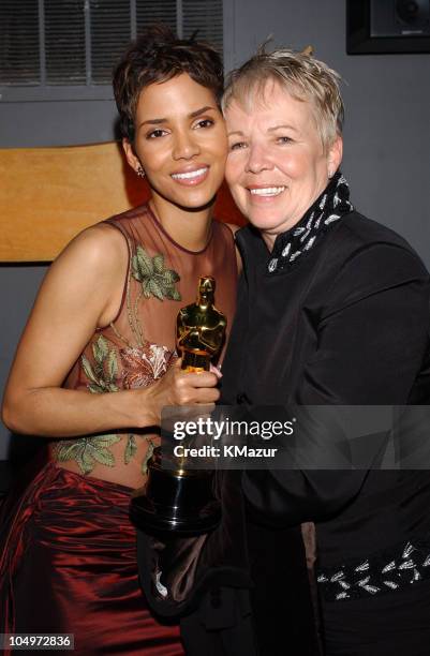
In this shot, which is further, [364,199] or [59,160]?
[364,199]

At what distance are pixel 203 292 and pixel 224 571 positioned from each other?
1.46 feet

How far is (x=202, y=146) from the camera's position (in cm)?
146

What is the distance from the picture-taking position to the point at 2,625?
142cm

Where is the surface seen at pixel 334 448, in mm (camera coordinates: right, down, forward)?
(172, 174, 1099)

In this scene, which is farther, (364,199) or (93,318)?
(364,199)

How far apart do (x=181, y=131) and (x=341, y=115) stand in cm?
31

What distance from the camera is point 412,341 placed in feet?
3.58

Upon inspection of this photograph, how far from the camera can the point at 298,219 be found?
1.35 m

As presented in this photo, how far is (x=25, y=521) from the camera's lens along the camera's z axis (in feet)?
4.91

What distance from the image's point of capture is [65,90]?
3.44m

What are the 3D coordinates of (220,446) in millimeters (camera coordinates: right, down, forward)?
(9, 199, 1277)

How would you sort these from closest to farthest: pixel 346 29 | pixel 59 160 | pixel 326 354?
pixel 326 354
pixel 59 160
pixel 346 29

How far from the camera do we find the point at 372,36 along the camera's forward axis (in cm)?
309

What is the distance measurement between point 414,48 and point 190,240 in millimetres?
2017

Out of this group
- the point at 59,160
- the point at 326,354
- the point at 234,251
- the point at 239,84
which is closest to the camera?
the point at 326,354

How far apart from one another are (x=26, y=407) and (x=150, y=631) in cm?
47

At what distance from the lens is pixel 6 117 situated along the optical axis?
3.44m

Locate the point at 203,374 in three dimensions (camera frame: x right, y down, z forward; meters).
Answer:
(-0.02, 0.08, 1.24)

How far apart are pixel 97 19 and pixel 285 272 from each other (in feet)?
8.35

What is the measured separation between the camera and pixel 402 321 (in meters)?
1.08

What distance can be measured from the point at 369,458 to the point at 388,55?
275 cm
